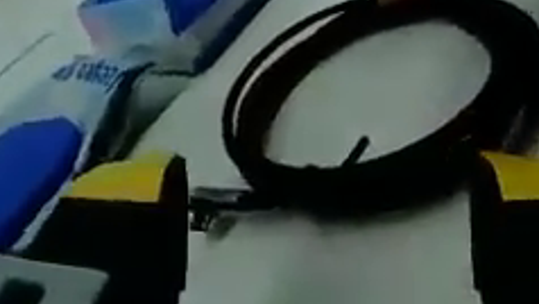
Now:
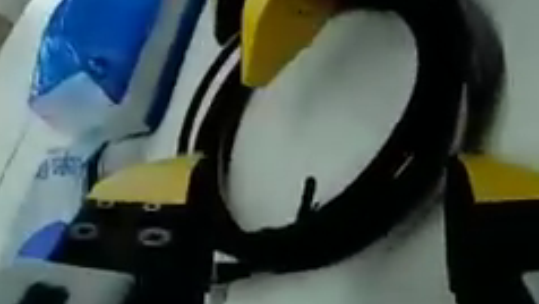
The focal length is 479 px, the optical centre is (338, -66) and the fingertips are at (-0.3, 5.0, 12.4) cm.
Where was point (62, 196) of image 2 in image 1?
[79, 97]
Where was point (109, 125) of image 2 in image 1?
[160, 50]
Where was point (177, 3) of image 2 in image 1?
out of view
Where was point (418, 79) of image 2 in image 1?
[489, 82]
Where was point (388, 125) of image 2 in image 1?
[455, 108]
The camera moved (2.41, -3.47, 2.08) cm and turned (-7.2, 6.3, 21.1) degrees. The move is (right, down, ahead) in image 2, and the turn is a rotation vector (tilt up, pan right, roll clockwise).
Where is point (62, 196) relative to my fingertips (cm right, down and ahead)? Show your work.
Match in image 1: (79, 97)
Lens distortion: too large to triangulate
Estimated depth ≈ 22.0 cm
Right of the camera ≈ -16.6 cm
Down from the camera ≈ 15.7 cm
Offset = (right, down, depth) − fingertips = (-16.6, 15.7, 22.0) − (-0.3, 5.0, 12.4) = (-16.3, 10.7, 9.6) cm
Between the fingers? no
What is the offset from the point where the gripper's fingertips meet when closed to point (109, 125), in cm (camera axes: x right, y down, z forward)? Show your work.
Match in image 1: (160, 50)
Lens distortion: too large to triangulate
Estimated depth ≈ 23.5 cm
Right of the camera ≈ -13.0 cm
Down from the camera ≈ 10.9 cm
Offset = (right, down, depth) − fingertips = (-13.0, 10.9, 23.5) − (-0.3, 5.0, 12.4) = (-12.7, 5.9, 11.1) cm
Between the fingers? no
